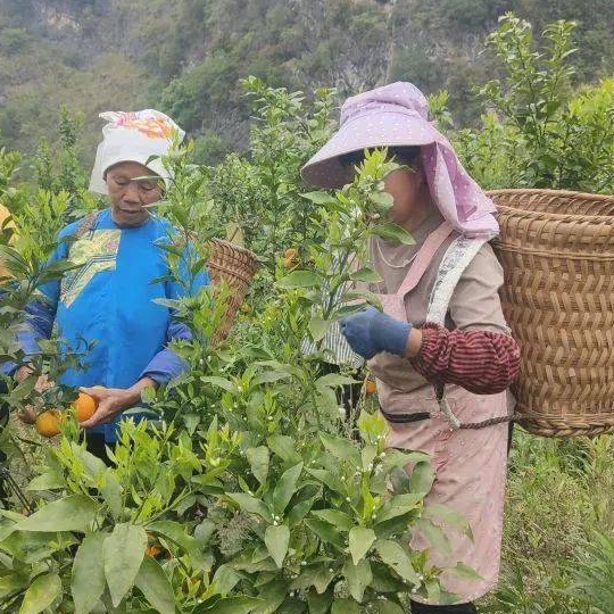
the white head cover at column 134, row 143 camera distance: 8.8 feet
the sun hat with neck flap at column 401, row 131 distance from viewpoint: 7.2 feet
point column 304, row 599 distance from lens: 5.6 feet
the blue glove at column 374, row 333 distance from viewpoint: 7.0 feet
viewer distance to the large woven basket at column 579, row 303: 7.4 feet
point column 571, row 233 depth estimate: 7.3 feet
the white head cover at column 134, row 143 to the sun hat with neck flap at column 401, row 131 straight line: 2.6 feet
